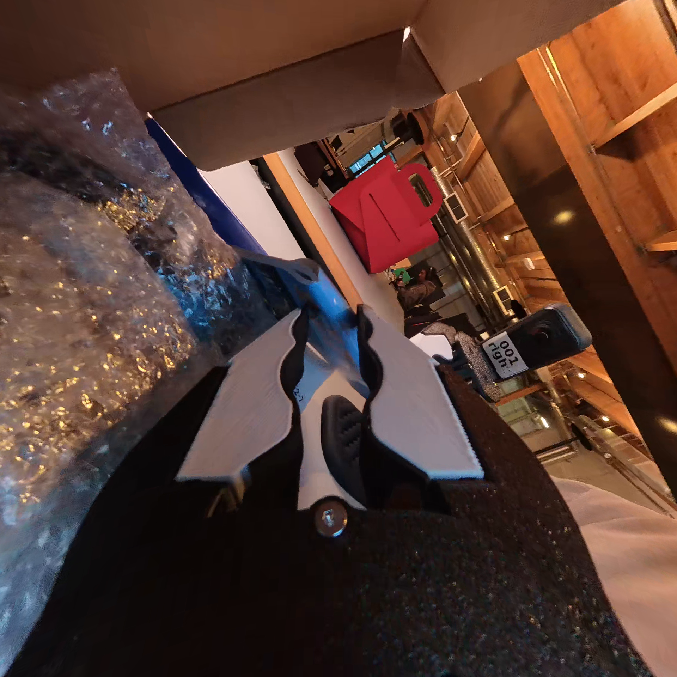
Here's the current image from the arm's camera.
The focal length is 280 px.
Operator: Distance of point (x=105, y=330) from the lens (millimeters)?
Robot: The camera is 101 millimeters from point (x=105, y=330).
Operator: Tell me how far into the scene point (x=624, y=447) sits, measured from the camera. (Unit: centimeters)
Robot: Somewhere near 461.1 centimeters.
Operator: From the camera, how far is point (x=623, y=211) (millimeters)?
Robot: 3113 millimeters or so.
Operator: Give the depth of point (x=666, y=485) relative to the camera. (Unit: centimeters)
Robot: I'd estimate 381.7 centimeters.
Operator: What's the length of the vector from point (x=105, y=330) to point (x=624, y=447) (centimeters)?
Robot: Close to 677.4 centimeters.
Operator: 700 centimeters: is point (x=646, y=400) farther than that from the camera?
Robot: no
